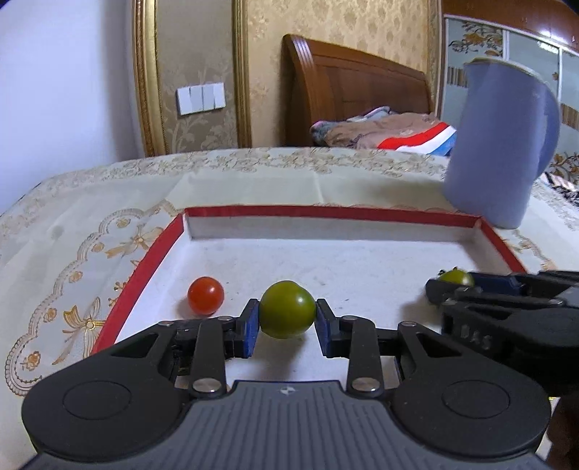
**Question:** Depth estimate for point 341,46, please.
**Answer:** About 1.102 m from the camera.

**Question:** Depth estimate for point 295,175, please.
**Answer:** About 0.403 m from the camera.

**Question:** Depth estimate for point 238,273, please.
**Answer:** About 0.224 m from the camera.

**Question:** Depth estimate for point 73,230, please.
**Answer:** About 0.284 m from the camera.

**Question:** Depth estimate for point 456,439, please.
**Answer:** About 0.035 m from the camera.

